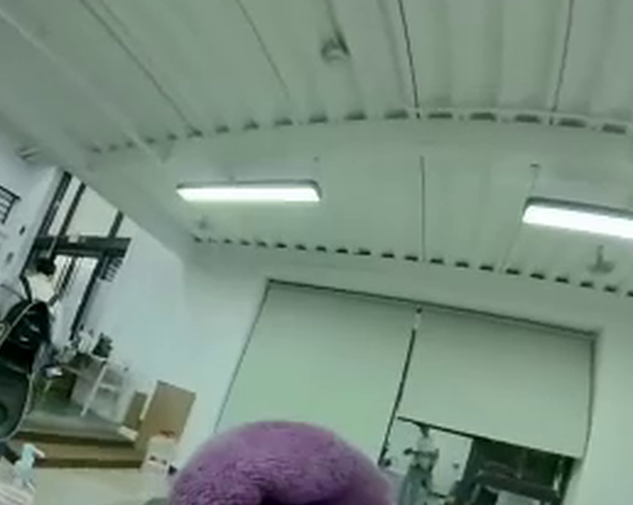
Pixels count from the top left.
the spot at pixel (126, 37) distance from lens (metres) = 1.9
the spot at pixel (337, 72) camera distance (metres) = 2.1
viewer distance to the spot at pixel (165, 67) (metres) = 2.1
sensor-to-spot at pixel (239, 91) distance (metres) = 2.3
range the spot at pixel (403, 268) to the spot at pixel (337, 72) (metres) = 2.4
